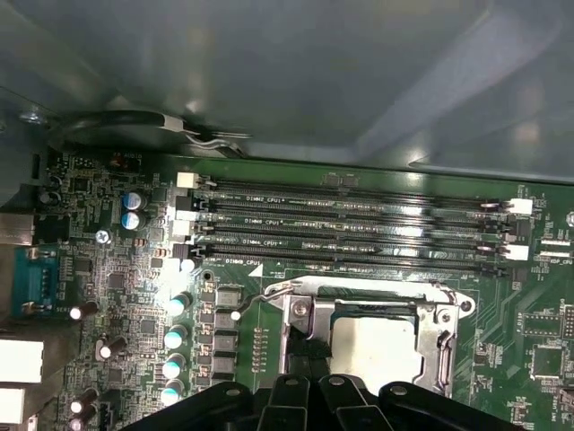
Of the point at <466, 36> and the point at <504, 312>, the one in front from the camera's view is the point at <466, 36>.
Seen from the camera, the point at <190, 329> lies further off than the point at <432, 105> by about 8.3 centimeters.
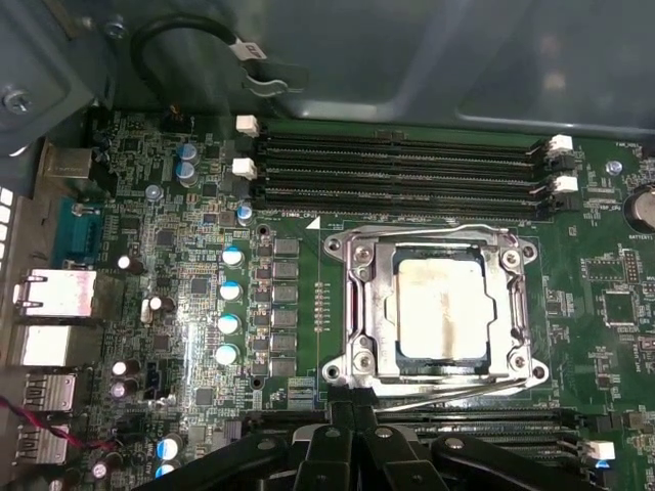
Of the point at <496, 43> and the point at <437, 325>, the one in front from the camera's view is the point at <496, 43>.
